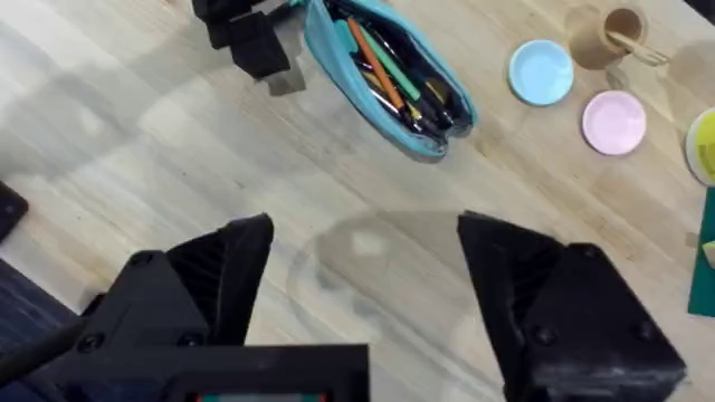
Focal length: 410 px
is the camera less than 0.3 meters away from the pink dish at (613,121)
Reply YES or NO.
NO
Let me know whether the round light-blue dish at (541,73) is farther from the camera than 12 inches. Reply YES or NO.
YES
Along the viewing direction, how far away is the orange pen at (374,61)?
It's roughly 457 millimeters from the lens.
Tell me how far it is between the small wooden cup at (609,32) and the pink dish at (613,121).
I'd say 105 millimeters.
